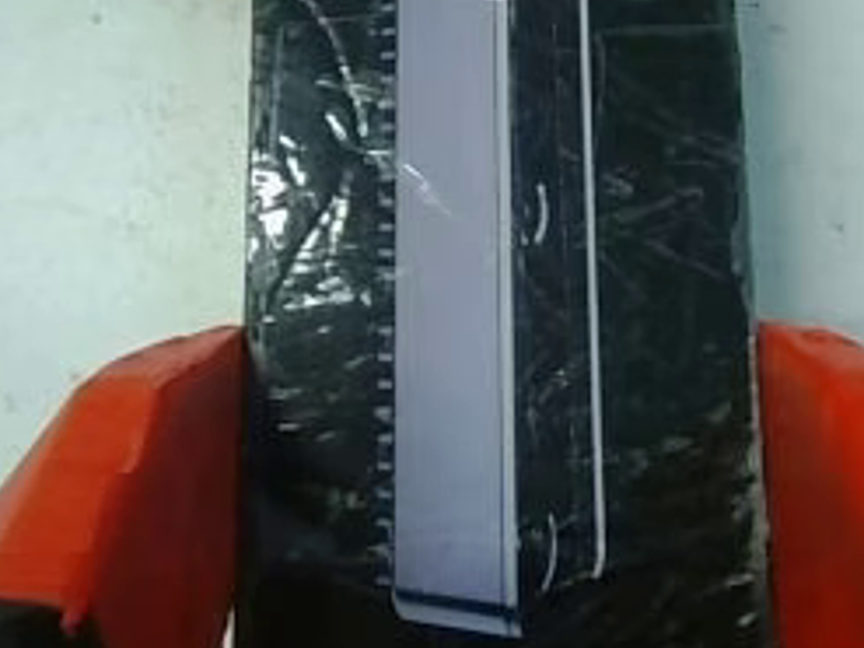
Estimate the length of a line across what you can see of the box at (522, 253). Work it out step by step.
True size ≈ 5.7 cm
Opposite edges: (250, 265), (746, 244)
Size in the image = √((746 - 250)² + (265 - 244)²) = 496 px
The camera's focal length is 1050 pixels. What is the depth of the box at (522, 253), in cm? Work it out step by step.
Distance from the camera = focal length × true size / size in the image = 1050 × 5.7 / 496 = 12.1 cm
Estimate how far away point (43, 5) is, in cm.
16.1
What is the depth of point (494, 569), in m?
0.11
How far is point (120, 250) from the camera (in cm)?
15.4
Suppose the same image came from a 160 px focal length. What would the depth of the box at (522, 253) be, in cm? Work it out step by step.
Distance from the camera = focal length × true size / size in the image = 160 × 5.7 / 496 = 1.8 cm
